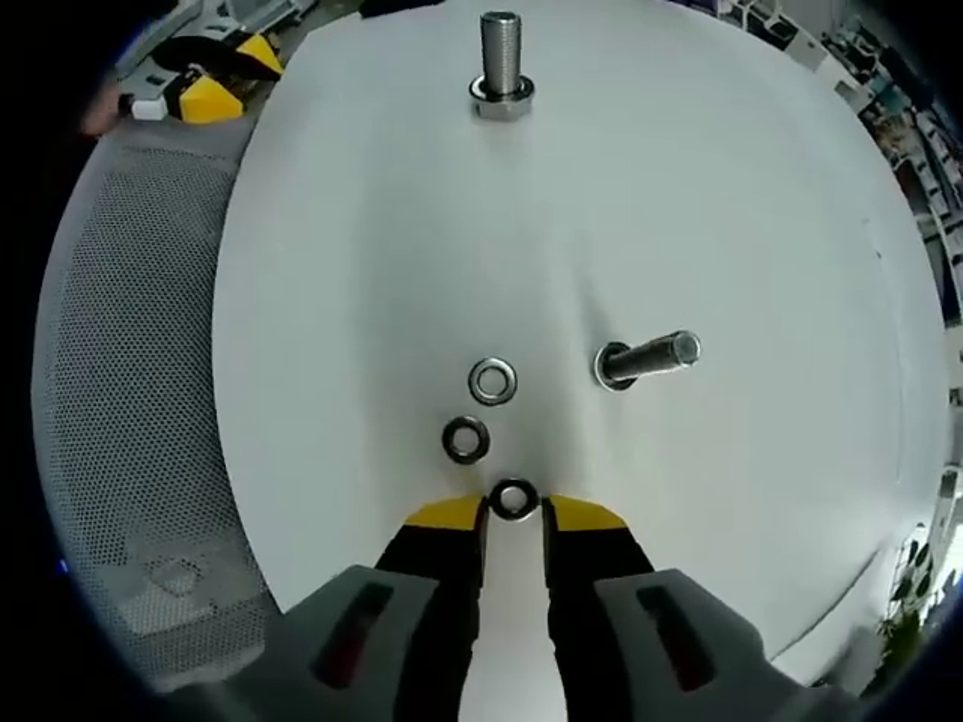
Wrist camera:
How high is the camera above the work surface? 12.9 cm.
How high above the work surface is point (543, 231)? 0.0 cm.
